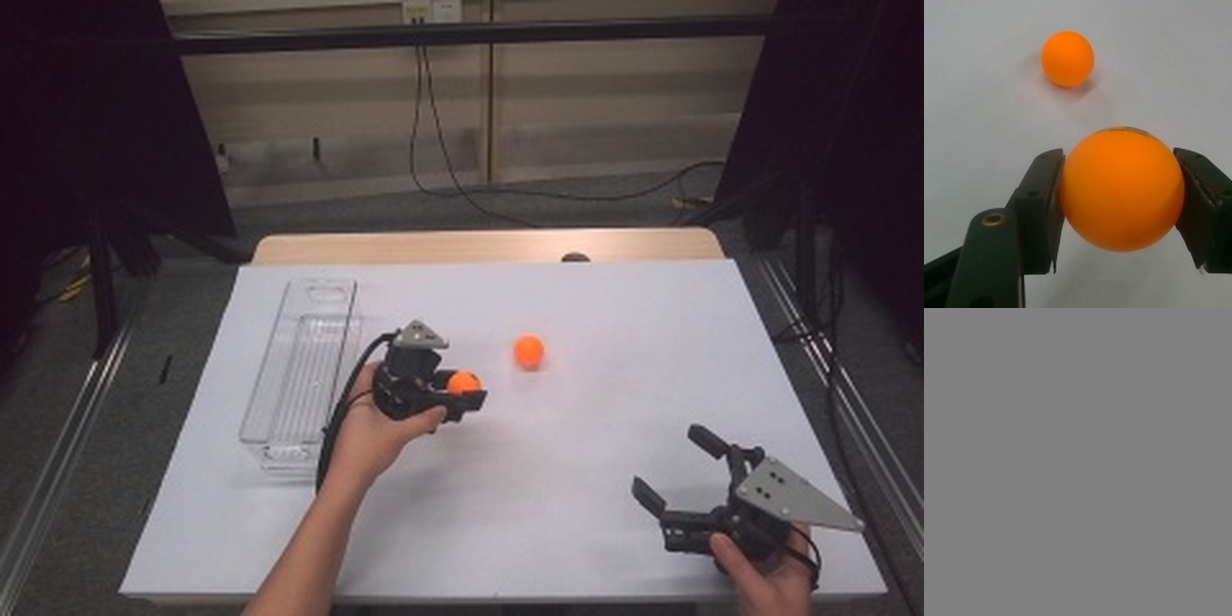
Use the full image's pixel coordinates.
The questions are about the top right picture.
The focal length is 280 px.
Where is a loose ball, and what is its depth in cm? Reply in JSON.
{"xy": [1068, 58], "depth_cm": 19.6}
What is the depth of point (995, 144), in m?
0.18
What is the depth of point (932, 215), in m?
0.15
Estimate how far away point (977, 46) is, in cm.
22.6
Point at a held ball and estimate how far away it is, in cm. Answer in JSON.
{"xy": [1123, 189], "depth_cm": 6.7}
